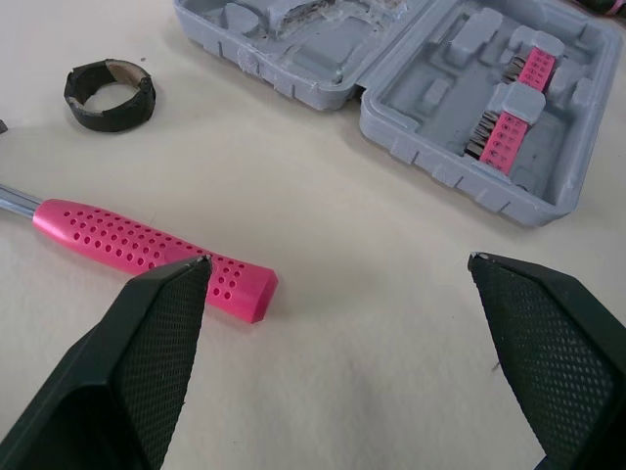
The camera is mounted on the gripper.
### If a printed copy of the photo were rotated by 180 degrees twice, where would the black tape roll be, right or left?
Left

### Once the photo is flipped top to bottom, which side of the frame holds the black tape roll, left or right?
Left

